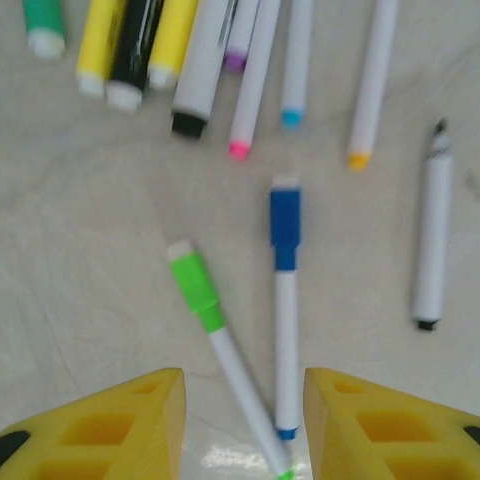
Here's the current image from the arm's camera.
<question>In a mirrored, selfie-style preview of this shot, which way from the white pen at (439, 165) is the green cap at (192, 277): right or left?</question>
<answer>right</answer>
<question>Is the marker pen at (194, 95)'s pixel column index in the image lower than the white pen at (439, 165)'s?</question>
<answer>yes</answer>
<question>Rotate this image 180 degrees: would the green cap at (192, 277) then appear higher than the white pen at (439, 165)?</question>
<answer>yes</answer>
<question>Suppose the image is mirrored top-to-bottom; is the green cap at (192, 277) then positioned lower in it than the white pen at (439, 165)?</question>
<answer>no</answer>
